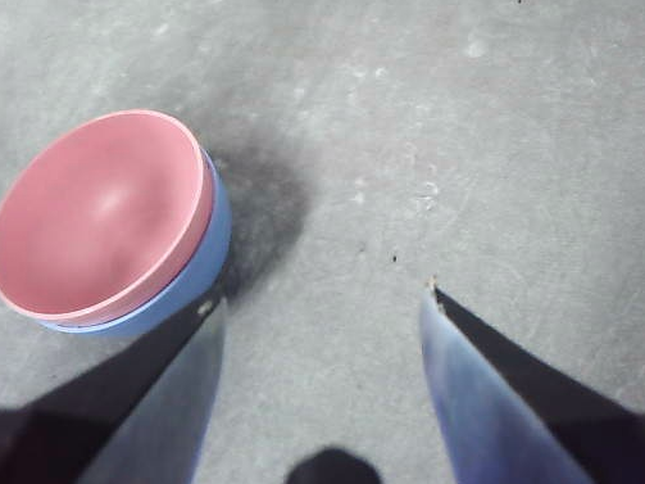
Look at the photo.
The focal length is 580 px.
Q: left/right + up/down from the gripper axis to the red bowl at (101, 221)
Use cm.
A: Left 16.3 centimeters; down 10.5 centimeters.
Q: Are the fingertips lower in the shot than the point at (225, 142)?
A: Yes.
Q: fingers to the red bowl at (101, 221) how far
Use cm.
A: Roughly 33.6 centimeters.
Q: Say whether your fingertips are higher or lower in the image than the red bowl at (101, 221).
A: Lower.
